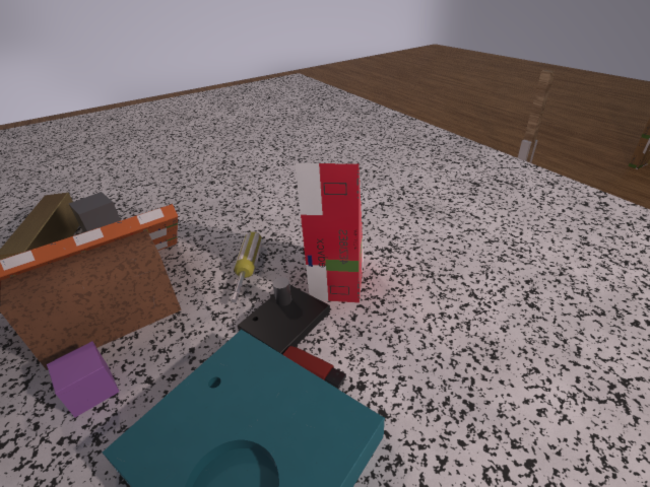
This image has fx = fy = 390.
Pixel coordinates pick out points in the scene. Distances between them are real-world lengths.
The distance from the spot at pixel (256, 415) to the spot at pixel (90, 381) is 13 cm.
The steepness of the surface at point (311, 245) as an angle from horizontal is 90 degrees.
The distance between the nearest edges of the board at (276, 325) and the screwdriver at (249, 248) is 2 cm.
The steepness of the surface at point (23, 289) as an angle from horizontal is 0 degrees.
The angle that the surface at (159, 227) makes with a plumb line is 44 degrees.
